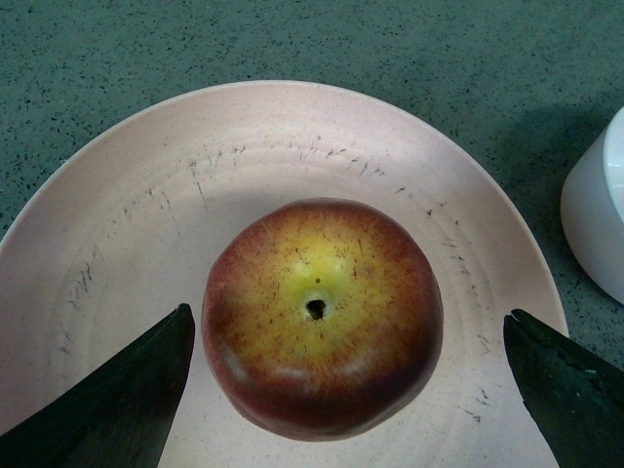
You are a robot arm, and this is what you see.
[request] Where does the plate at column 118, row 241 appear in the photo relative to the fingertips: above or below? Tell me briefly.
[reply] The plate at column 118, row 241 appears above the fingertips in the photo.
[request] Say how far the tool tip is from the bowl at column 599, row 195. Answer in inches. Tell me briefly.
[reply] The separation between the fingertips and the bowl at column 599, row 195 measures 5.5 inches.
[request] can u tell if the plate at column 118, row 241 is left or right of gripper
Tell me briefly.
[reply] From the hand's current position, the plate at column 118, row 241 is to the left.
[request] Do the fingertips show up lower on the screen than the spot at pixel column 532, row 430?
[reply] No.
